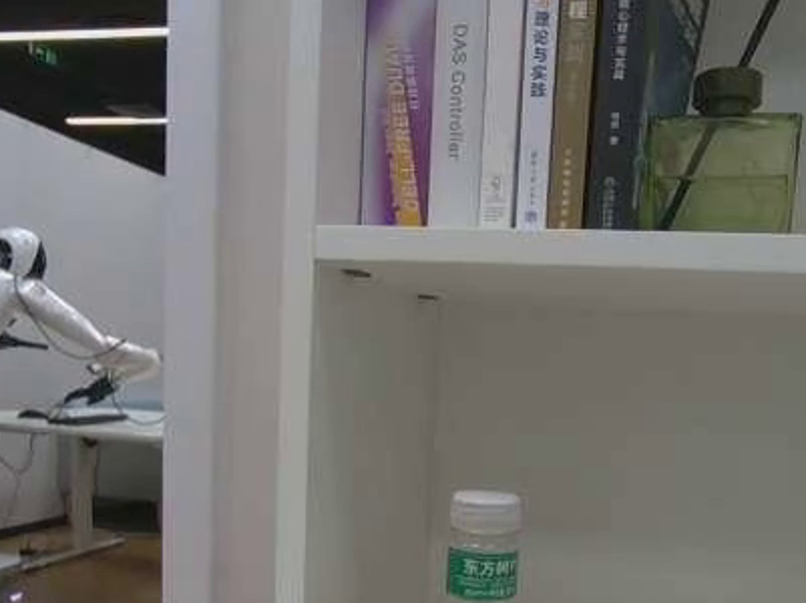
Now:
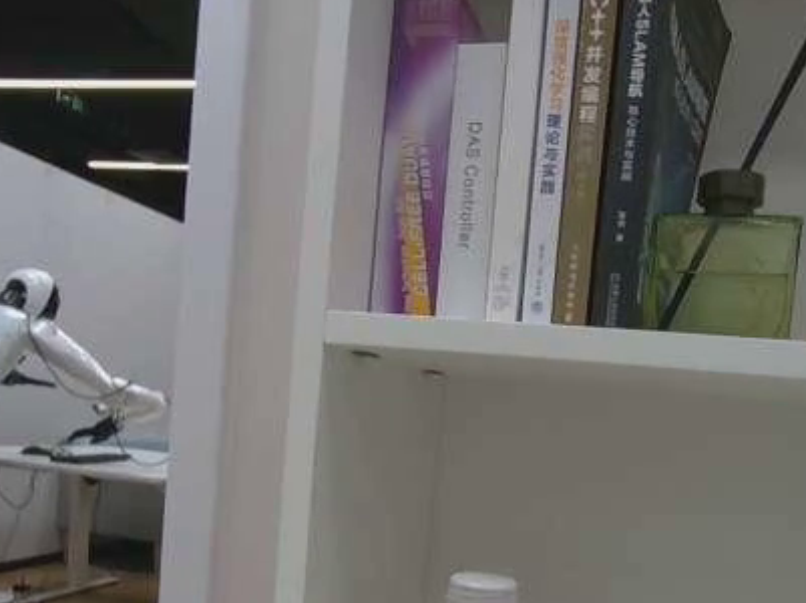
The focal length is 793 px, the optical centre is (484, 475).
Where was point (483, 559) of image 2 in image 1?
[485, 487]
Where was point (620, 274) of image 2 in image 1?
[614, 178]
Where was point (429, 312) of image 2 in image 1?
[420, 224]
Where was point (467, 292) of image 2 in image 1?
[458, 203]
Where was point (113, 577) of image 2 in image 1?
[118, 538]
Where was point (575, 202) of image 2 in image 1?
[567, 104]
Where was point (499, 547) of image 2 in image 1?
[501, 474]
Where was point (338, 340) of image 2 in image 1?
[328, 256]
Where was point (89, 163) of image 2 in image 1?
[67, 120]
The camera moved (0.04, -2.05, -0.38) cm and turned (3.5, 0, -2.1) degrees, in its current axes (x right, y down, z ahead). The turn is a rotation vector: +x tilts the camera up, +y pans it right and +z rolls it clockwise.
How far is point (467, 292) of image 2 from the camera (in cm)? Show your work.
In image 1: (458, 203)
Lens distortion: small
With the camera's turn undone = (458, 203) rotated by (-3.5, 0, 2.1) degrees = (467, 255)
Disparity in y = 255 - 292 = -37 px
Pixels from centre = 255 - 475 = -220 px
Depth = (focal length * move down - pixels from centre * move ahead) / disparity = (793 * (-2.05) - (-220) * (-0.38)) / (-37) = (-1625.65 - 83.6) / (-37) = -1709.25 / (-37) = 46.2 cm
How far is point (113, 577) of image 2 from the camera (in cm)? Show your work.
In image 1: (118, 538)
Lens distortion: small
With the camera's turn undone = (118, 538) rotated by (-3.5, 0, 2.1) degrees = (113, 573)
Disparity in y = 573 - 577 = -4 px, too small to triangulate
Depth ≈ 393.1 cm
